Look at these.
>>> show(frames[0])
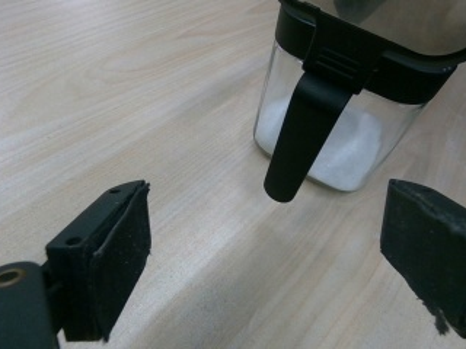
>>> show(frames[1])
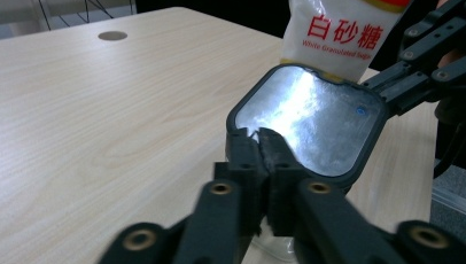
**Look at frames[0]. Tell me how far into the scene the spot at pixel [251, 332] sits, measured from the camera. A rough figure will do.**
Looking through the camera, the spot at pixel [251, 332] is about 0.13 meters away.

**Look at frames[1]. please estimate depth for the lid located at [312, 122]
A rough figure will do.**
The lid located at [312, 122] has a depth from the camera of 0.14 meters.

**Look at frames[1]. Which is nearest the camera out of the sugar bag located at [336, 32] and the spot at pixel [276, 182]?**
Of the sugar bag located at [336, 32] and the spot at pixel [276, 182], the one in front from the camera's view is the spot at pixel [276, 182].

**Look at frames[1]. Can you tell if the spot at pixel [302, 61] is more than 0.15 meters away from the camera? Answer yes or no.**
yes

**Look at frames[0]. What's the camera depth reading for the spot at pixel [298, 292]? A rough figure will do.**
The spot at pixel [298, 292] has a depth from the camera of 0.14 meters.

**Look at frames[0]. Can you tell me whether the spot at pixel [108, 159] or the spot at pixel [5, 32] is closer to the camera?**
Looking at the spot at pixel [108, 159] and the spot at pixel [5, 32], the camera sits closer to the spot at pixel [108, 159].

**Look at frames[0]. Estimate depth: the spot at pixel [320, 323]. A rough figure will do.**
The estimated depth of the spot at pixel [320, 323] from the camera is 0.13 meters.

